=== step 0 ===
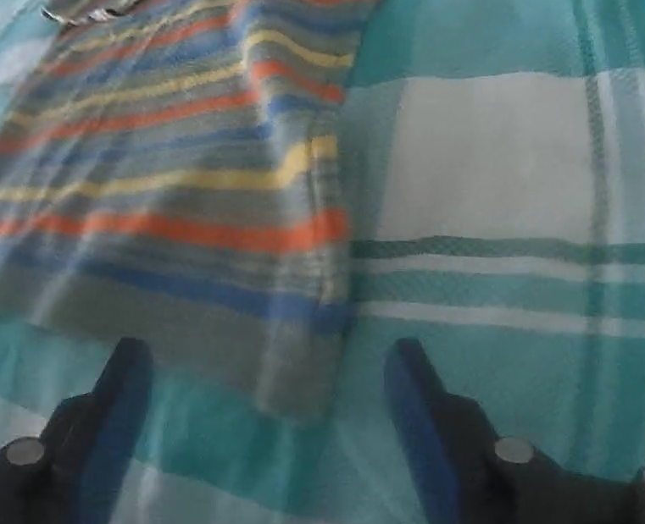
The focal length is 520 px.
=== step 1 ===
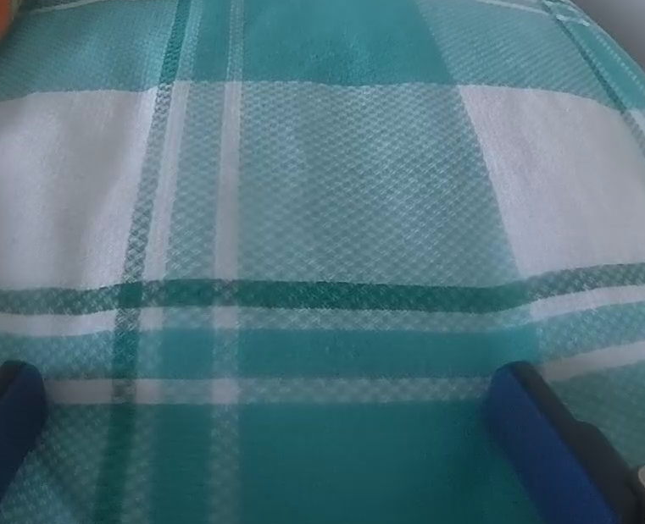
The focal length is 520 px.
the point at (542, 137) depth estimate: 6.0 inches
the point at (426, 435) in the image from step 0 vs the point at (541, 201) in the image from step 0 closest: The point at (426, 435) in the image from step 0
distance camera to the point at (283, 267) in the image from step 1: 4.6 inches
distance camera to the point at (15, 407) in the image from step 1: 3.2 inches
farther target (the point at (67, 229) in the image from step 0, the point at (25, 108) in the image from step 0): The point at (25, 108) in the image from step 0
